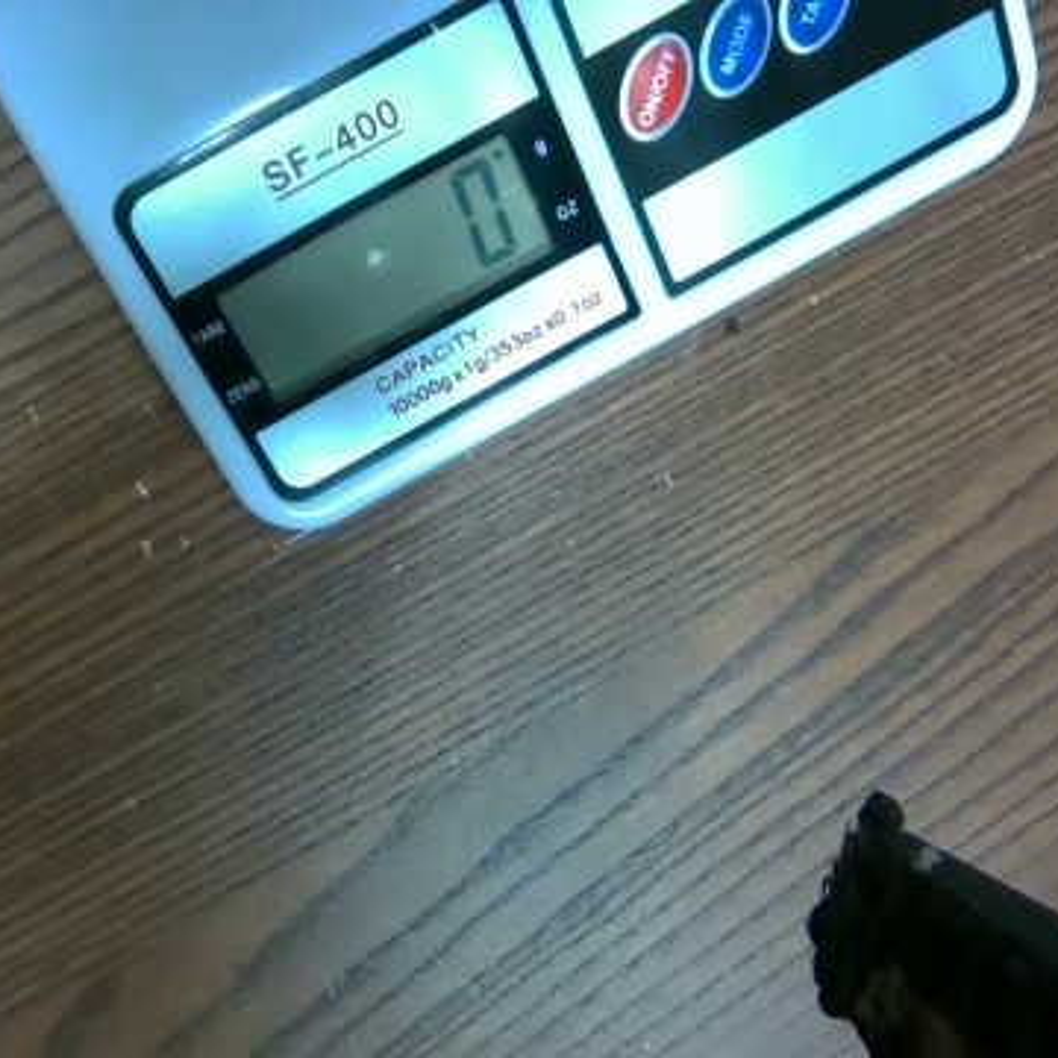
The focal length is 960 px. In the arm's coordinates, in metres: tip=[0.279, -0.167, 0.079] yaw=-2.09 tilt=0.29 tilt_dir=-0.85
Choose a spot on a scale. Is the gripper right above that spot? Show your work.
Scale: pixel (421, 201)
Spot straight below the gripper: (345, 623)
Error right in the picture ≈ 0.010 m
Error up in the picture ≈ 0.074 m
Picture right, in the arm's axes = (cos(yaw), sin(yaw)) = (cos(-2.09), sin(-2.09)) = (-0.496, -0.868)
Picture up, in the arm's axes = (-sin(yaw), cos(yaw)) = (0.868, -0.496)
Move = error right × picture right + error up × picture up = 0.010 × (-0.496, -0.868) + 0.074 × (0.868, -0.496) = (0.059, -0.045) m
New position = tip + move = (0.279, -0.167) + (0.059, -0.045) = (0.338, -0.212) m
Length of the move = √(0.059² + (-0.045)²) = 0.074 m
Lined up (within 0.02 m)? 0.074 ≥ 0.02, so no
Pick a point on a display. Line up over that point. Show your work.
Display: pixel (362, 289)
Spot straight below the gripper: (345, 623)
Error right in the picture ≈ 0.002 m
Error up in the picture ≈ 0.060 m
Picture right, in the arm's axes = (cos(yaw), sin(yaw)) = (cos(-2.09), sin(-2.09)) = (-0.496, -0.868)
Picture up, in the arm's axes = (-sin(yaw), cos(yaw)) = (0.868, -0.496)
Move = error right × picture right + error up × picture up = 0.002 × (-0.496, -0.868) + 0.060 × (0.868, -0.496) = (0.051, -0.031) m
New position = tip + move = (0.279, -0.167) + (0.051, -0.031) = (0.330, -0.198) m
Length of the move = √(0.051² + (-0.031)²) = 0.060 m
Lined up before the move (within 0.02 m)? 0.060 ≥ 0.02, so no
